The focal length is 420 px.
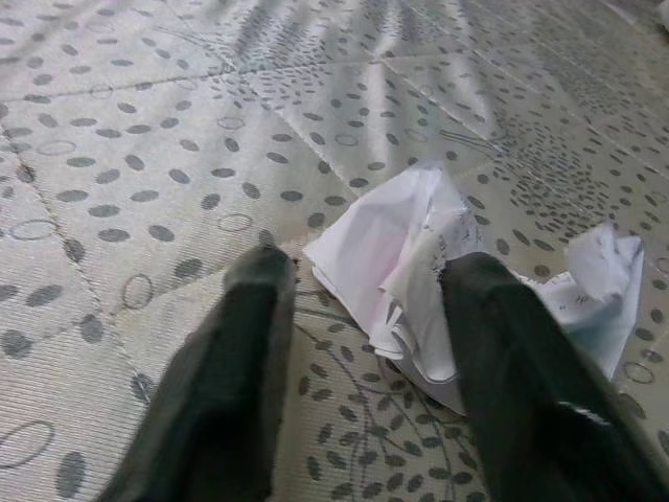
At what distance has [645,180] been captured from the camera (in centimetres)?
24.4

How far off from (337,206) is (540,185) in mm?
113

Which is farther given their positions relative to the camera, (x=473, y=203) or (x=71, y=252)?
(x=473, y=203)

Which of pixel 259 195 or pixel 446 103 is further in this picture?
pixel 446 103

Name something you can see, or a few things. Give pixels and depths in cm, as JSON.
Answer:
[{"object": "crumpled white paper", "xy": [383, 246], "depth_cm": 12.9}]

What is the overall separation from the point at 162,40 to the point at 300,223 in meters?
0.128

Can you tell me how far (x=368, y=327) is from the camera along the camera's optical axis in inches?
4.77

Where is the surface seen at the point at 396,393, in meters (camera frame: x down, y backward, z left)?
(0.039, -0.115, -0.016)

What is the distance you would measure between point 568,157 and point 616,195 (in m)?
0.032

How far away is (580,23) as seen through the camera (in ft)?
1.478

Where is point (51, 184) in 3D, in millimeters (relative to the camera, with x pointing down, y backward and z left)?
(-20, -131, 89)

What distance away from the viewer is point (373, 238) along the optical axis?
0.131 m

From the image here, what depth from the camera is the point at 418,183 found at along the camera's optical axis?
14.1 centimetres

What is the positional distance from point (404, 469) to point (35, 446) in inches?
3.20

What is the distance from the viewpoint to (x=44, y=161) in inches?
5.38

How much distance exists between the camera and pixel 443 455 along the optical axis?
0.108 metres

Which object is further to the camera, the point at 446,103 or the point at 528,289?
the point at 446,103

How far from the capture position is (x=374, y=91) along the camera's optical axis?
224mm
